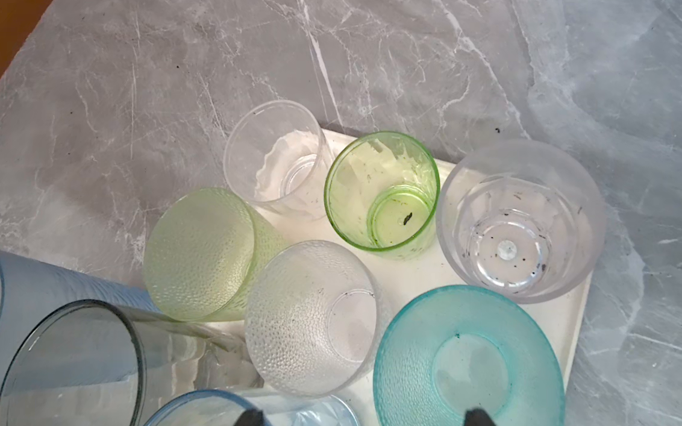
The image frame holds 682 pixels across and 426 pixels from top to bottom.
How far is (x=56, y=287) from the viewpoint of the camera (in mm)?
276

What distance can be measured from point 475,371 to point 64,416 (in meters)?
0.21

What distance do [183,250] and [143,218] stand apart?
0.18 meters

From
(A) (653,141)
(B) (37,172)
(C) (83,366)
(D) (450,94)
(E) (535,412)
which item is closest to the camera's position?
(E) (535,412)

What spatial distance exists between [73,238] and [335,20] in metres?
0.33

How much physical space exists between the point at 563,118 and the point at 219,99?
0.32m

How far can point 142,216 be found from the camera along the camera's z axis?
1.348 ft

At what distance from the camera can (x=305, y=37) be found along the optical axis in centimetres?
41.0

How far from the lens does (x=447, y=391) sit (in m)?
0.17

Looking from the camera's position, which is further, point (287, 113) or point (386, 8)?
point (386, 8)

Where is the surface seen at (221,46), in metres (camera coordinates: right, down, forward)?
(-0.127, -0.169, 0.444)

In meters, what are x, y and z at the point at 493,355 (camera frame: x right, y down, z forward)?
(0.066, 0.057, 0.172)

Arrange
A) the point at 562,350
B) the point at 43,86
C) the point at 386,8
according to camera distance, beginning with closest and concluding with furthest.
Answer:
the point at 562,350, the point at 386,8, the point at 43,86

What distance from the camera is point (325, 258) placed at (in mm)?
226

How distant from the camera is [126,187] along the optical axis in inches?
16.84

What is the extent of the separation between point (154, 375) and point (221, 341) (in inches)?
2.84

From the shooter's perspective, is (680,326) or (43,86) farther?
(43,86)

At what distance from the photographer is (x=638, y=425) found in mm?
239

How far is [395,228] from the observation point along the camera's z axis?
0.32 m

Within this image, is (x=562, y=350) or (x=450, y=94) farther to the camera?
(x=450, y=94)

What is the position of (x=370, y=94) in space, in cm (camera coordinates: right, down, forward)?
(2.8, -10.2, 36.7)

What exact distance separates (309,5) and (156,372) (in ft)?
1.17

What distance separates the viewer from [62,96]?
1.650ft
